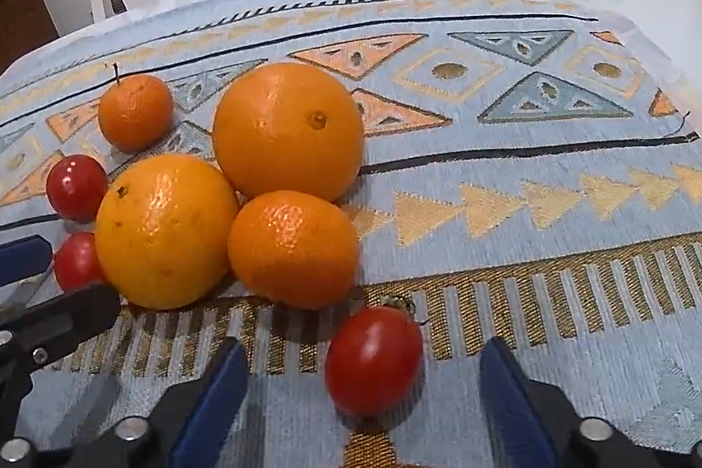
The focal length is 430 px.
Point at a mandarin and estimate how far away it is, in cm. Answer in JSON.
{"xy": [286, 129], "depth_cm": 13.8}
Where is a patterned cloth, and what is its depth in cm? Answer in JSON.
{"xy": [537, 195], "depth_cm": 16.3}
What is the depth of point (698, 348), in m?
0.11
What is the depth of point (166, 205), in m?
0.12
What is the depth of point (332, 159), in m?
0.15
